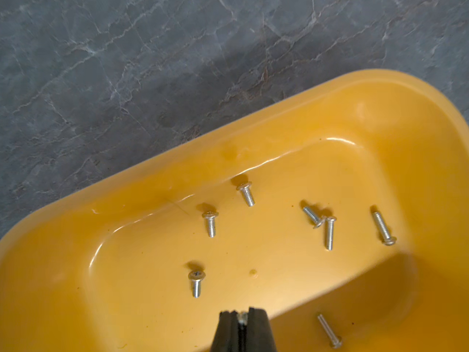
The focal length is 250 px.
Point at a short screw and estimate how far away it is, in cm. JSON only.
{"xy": [388, 239], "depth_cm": 17.2}
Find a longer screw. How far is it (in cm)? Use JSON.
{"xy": [196, 276], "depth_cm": 16.5}
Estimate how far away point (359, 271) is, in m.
0.173
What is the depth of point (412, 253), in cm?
17.4
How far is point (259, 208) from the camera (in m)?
0.171
